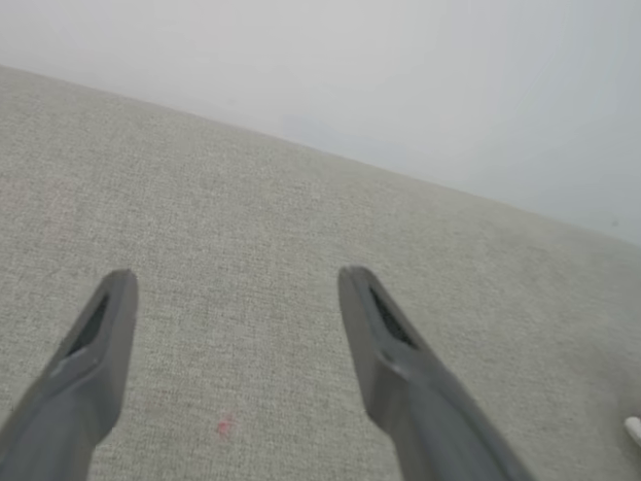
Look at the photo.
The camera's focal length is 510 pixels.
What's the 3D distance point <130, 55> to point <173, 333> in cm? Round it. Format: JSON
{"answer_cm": 42}
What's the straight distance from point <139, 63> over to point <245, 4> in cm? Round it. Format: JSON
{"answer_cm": 14}
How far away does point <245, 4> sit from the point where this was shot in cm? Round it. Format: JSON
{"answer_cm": 52}
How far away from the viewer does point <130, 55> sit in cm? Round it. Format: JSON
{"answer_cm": 53}
